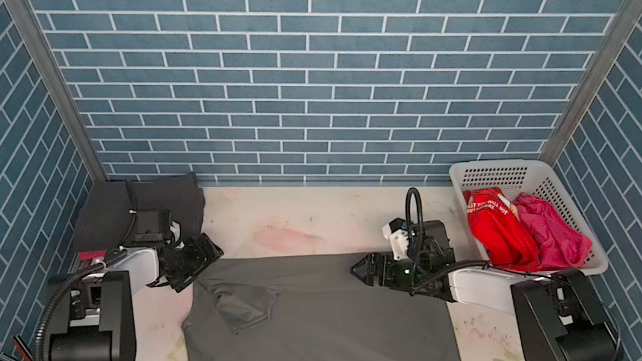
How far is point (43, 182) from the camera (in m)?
0.992
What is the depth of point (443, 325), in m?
0.972
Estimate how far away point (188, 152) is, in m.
1.191
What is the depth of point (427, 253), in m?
0.825
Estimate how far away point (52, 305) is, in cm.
48.0
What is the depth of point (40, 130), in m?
0.988
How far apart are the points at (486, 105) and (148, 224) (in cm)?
81.7
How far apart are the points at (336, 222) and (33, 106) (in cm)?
72.9
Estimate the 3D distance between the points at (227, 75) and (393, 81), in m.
0.377
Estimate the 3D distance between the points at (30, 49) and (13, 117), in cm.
15.7
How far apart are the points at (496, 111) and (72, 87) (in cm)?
100.3
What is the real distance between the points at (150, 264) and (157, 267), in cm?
3.2
